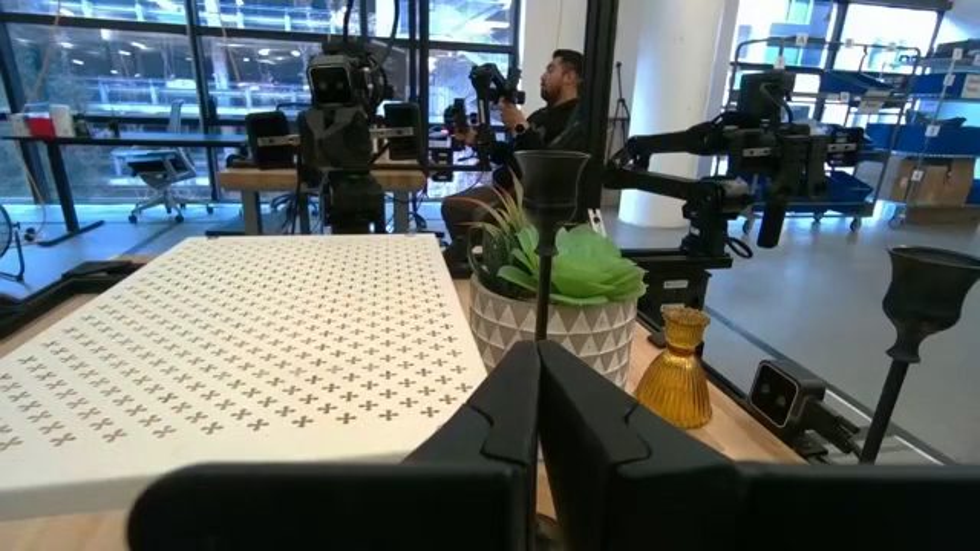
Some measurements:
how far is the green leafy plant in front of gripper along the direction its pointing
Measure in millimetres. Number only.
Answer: 228
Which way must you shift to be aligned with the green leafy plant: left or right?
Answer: right
